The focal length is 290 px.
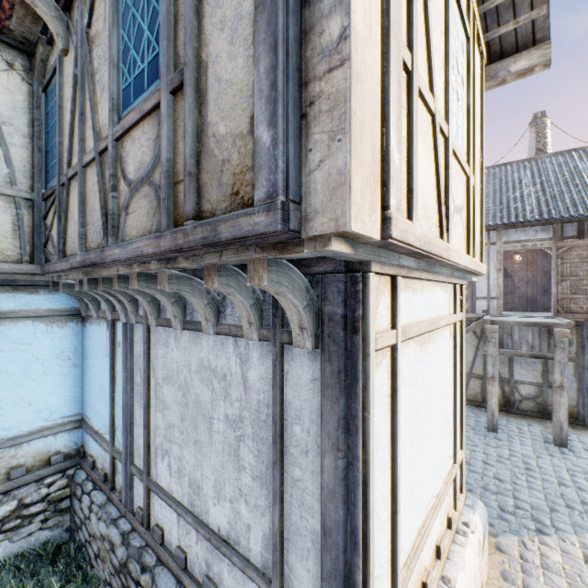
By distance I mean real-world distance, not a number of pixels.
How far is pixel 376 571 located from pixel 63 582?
4.36 m

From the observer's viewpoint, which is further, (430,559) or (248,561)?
(430,559)

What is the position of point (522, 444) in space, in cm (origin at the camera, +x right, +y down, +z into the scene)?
(570, 375, 734)

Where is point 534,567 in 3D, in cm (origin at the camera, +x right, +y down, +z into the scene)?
(330, 375, 404)

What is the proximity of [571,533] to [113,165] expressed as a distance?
784 cm

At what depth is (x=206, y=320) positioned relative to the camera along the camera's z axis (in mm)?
2477

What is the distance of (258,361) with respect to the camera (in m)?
2.20

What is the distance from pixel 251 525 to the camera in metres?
2.25

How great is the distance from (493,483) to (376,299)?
645 centimetres

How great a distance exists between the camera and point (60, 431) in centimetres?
455

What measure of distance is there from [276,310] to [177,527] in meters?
2.59

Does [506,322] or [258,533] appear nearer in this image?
[258,533]

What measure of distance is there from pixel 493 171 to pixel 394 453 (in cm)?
1350

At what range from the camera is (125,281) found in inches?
113

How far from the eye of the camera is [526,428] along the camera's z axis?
26.9 feet

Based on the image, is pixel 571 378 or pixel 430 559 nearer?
pixel 430 559

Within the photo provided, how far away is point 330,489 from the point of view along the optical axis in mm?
1755

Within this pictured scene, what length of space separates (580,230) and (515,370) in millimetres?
4459

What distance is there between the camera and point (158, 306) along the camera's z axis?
3131mm

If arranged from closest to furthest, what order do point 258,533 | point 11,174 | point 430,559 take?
point 258,533 < point 430,559 < point 11,174

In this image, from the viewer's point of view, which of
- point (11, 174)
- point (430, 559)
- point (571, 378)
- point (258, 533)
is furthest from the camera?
point (571, 378)

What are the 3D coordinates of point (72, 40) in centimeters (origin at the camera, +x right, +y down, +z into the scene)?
(-232, -264, 307)

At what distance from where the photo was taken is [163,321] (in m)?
3.03
